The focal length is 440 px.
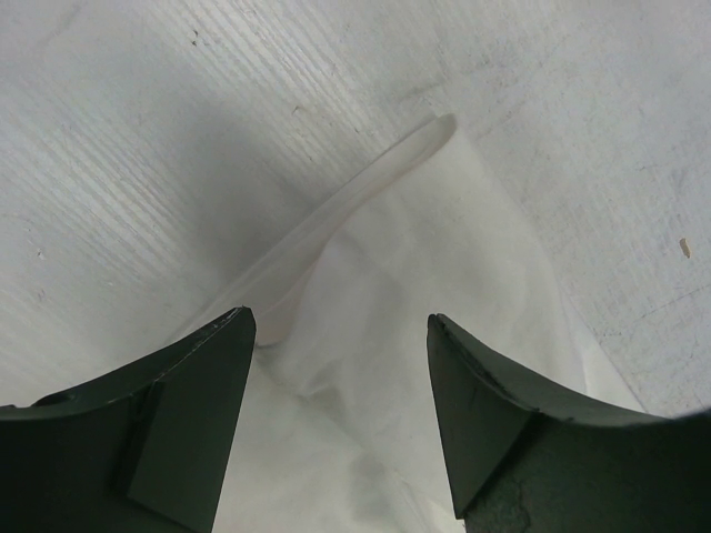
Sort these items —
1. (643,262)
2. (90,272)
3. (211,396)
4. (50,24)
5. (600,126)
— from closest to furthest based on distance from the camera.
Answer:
(211,396) → (50,24) → (90,272) → (600,126) → (643,262)

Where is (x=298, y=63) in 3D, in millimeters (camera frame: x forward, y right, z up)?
(149, -19, 71)

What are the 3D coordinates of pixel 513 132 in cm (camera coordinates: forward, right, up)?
(17.3, 6.4, 5.5)

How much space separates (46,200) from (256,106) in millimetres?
77

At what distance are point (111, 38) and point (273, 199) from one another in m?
0.070

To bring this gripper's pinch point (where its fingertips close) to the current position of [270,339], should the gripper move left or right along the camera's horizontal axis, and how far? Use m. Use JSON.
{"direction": "left", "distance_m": 0.029}

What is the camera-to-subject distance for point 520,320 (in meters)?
0.203

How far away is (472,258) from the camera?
0.188 metres

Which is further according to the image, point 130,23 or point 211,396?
point 130,23

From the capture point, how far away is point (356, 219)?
171 millimetres

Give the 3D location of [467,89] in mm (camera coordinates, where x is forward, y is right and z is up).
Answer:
(164, 43, 69)

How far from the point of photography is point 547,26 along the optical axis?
0.163 metres

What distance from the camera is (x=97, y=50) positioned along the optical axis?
135mm

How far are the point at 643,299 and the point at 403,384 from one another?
0.129 meters

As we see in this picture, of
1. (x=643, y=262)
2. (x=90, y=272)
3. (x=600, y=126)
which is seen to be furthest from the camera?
(x=643, y=262)

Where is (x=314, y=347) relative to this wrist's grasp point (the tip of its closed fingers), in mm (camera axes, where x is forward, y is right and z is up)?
(35, -11, -15)

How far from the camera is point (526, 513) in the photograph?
0.068m

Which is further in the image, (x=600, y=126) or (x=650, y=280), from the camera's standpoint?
(x=650, y=280)

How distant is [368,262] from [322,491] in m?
0.116

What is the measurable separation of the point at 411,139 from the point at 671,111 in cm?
11.8

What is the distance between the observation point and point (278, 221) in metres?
0.164

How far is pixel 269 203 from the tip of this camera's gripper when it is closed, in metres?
0.051

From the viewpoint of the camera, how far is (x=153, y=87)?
5.56 inches

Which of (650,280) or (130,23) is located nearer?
(130,23)

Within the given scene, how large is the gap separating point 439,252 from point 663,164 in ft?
0.366

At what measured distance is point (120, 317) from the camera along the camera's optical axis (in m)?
0.163

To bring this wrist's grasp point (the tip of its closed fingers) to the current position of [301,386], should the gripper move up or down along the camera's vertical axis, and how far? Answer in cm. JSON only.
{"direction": "down", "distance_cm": 3.3}
